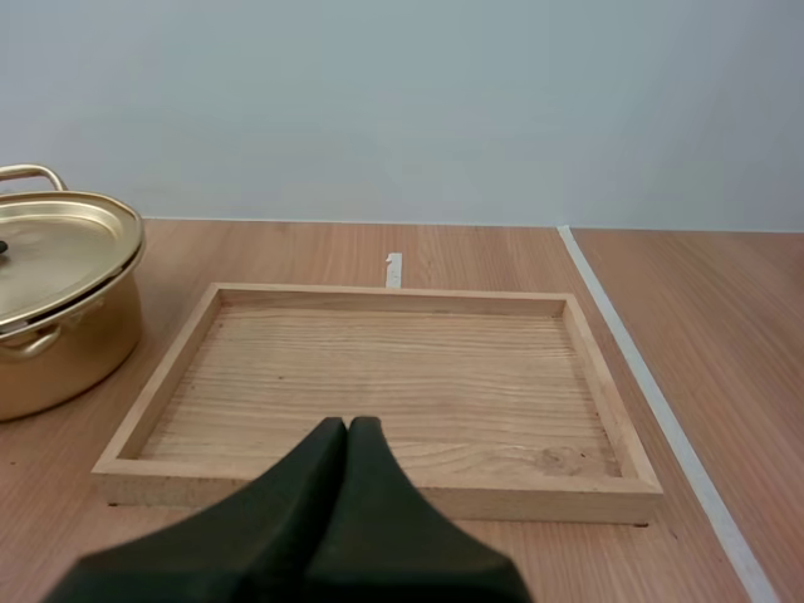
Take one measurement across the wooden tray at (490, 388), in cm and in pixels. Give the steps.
Physical size: about 25.8 cm
Edge pixels: (141, 394), (624, 410)
Apparent size = sqrt((624 - 141)^2 + (410 - 394)^2) = 483 px
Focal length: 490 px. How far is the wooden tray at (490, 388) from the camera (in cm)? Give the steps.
Depth = focal length * physical size / apparent size = 490 * 25.8 / 483 = 26.2 cm
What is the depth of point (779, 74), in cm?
39.6
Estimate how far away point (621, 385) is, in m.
0.305
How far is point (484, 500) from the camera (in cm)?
22.2
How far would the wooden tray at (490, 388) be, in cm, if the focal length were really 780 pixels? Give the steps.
Depth = focal length * physical size / apparent size = 780 * 25.8 / 483 = 41.7 cm
